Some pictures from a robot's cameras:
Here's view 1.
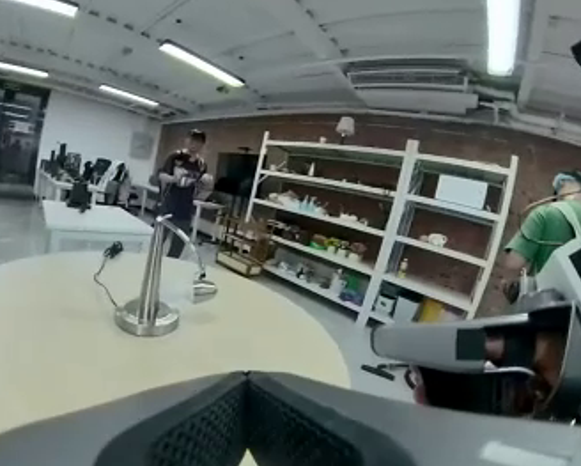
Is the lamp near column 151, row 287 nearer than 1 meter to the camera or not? Yes.
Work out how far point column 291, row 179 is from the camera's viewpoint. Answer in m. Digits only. 4.05
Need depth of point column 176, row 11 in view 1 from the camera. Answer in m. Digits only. 2.31
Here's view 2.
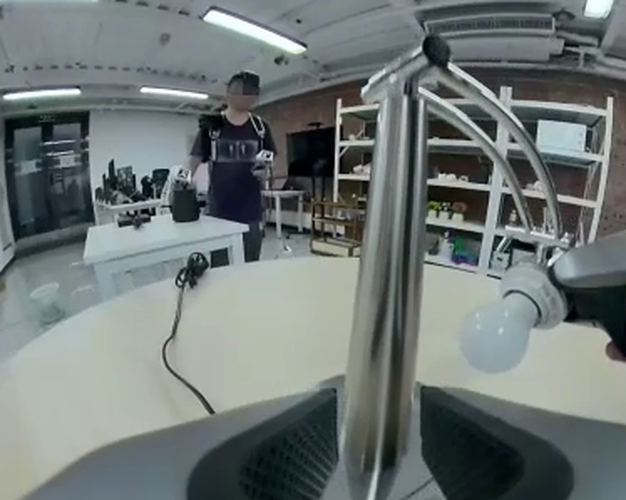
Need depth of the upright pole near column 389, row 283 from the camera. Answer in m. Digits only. 0.09
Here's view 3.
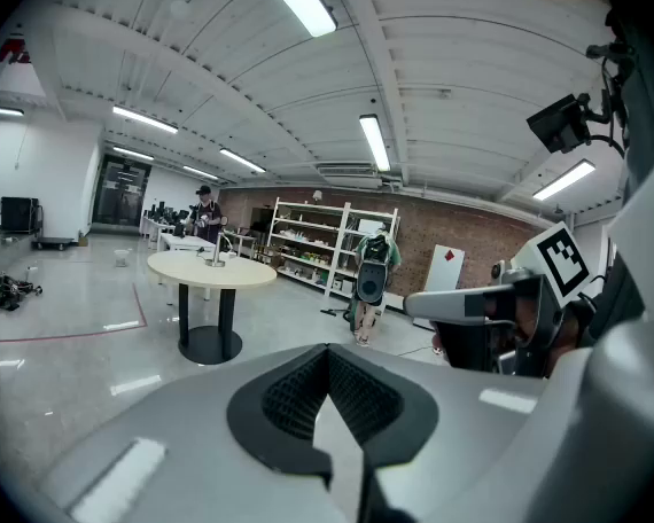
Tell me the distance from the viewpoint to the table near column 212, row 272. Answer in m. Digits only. 1.03
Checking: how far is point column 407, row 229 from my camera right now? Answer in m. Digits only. 3.57
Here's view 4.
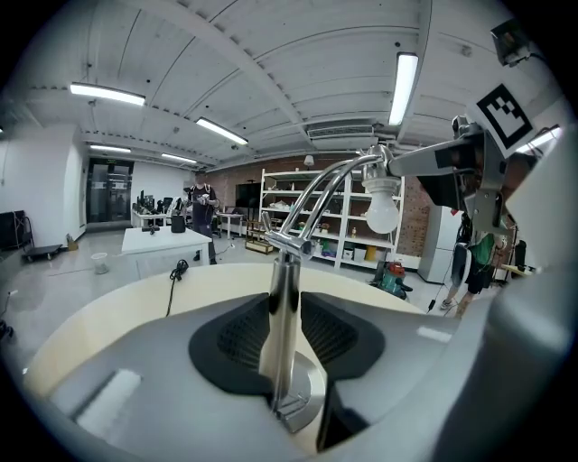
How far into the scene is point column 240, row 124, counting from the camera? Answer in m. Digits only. 2.66
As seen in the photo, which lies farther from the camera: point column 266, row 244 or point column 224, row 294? point column 266, row 244
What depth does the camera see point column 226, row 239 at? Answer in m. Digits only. 3.91
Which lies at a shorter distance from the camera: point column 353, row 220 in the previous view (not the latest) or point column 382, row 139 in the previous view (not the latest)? point column 382, row 139 in the previous view (not the latest)
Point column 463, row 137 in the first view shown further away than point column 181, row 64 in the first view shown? No.
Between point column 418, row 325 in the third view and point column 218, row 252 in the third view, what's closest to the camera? point column 218, row 252 in the third view
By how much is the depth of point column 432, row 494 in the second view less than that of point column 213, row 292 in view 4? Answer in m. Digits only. 0.28
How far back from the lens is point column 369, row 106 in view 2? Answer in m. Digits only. 2.85
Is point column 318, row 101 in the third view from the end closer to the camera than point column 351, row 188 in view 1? No.
